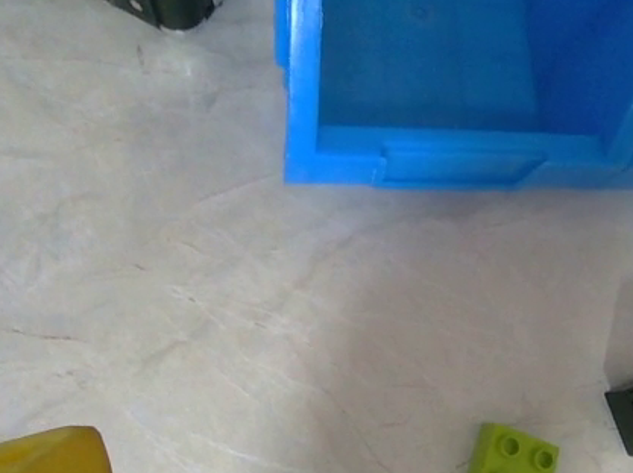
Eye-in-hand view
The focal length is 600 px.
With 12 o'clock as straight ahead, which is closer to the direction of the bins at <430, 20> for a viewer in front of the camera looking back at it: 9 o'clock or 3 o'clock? 9 o'clock
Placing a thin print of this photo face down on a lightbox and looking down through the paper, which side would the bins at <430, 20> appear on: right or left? left
